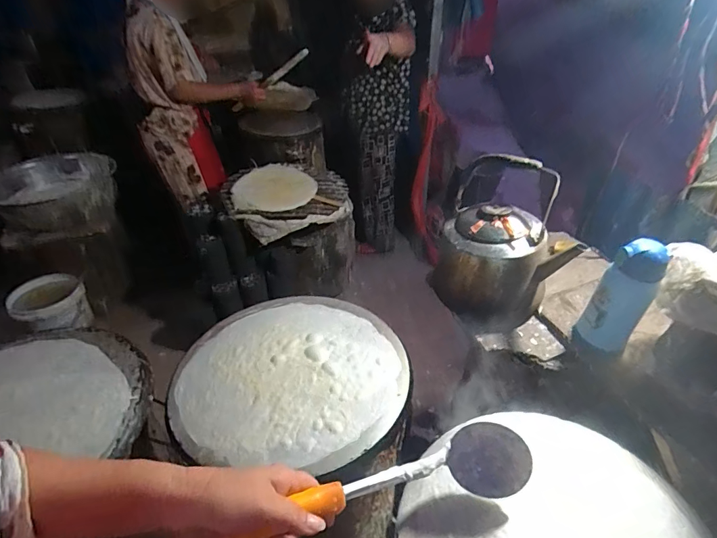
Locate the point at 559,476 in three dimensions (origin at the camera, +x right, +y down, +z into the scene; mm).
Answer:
(261, 270, 542)

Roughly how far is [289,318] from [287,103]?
1.401 meters

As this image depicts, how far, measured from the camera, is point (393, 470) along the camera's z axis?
1.455 feet

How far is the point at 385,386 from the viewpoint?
676 mm

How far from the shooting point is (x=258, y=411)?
0.646 meters

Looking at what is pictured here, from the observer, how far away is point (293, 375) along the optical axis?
27.10 inches

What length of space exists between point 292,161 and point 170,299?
0.861m

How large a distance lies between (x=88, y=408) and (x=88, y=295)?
66.08 inches

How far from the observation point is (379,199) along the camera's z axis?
238.7 cm

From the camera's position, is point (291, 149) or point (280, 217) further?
point (291, 149)

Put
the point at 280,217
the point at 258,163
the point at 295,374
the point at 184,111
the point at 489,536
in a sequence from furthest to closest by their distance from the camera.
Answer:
1. the point at 258,163
2. the point at 184,111
3. the point at 280,217
4. the point at 295,374
5. the point at 489,536

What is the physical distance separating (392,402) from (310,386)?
13.1cm

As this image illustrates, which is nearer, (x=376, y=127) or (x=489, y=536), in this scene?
(x=489, y=536)

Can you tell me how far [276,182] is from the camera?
1.713 meters

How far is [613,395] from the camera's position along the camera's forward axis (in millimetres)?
671

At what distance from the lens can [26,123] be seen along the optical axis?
2116mm

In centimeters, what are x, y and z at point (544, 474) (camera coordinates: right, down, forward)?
(24.0, 26.5, 54.1)

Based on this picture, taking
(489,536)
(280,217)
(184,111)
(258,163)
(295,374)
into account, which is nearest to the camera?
(489,536)

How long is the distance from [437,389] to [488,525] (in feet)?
4.561

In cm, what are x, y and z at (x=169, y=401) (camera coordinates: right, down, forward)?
(-29.5, 20.7, 68.3)

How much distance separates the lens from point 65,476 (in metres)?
0.338

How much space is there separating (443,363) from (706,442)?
4.178 ft
